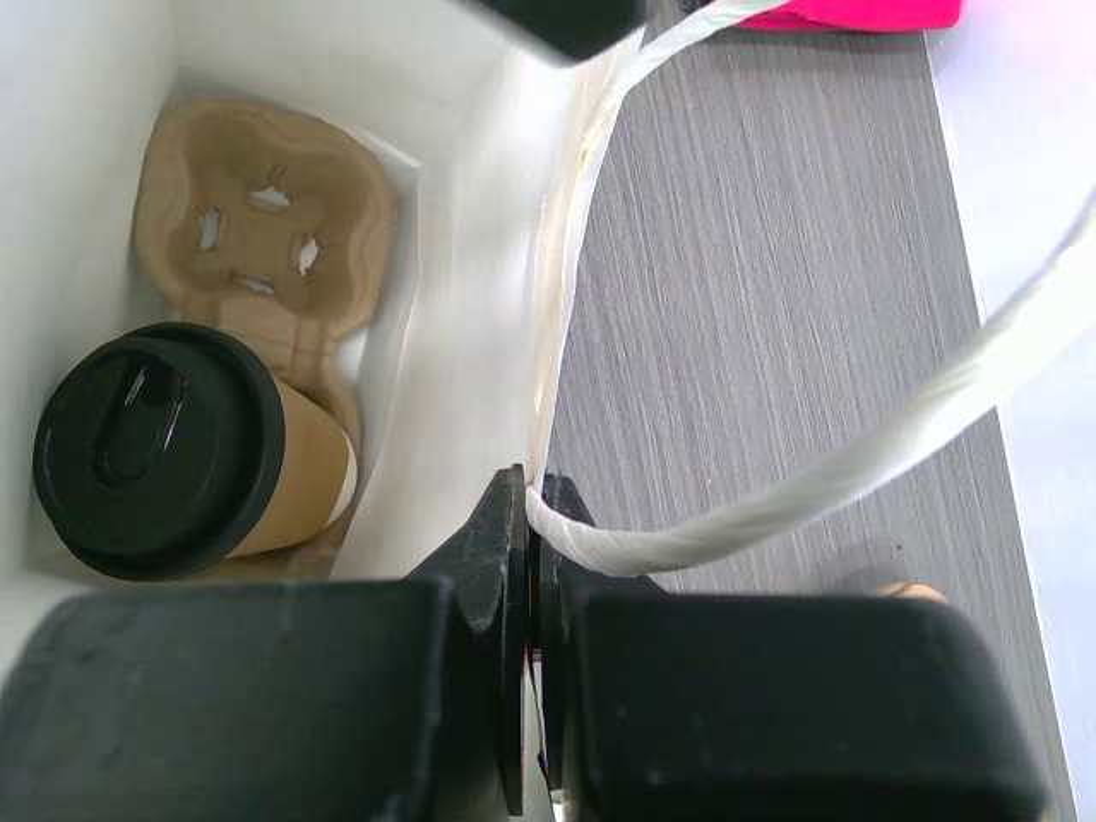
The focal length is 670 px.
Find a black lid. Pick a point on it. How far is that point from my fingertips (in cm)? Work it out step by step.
Where the fingertips would meet: pixel (538, 491), depth ≈ 14.9 cm
Black lid: pixel (161, 435), depth ≈ 21.3 cm
Ahead = object depth - fingertip depth = 21.3 - 14.9 = 6.4 cm
Right of the fingertips ≈ -12.2 cm
Down from the fingertips ≈ -1.0 cm
Distance = √(ahead² + right² + down²) = √(6.4² + (-12.2)² + (-1.0)²) = 13.8 cm
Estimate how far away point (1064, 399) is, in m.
0.470
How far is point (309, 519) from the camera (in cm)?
27.5
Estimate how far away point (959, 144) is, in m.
0.506
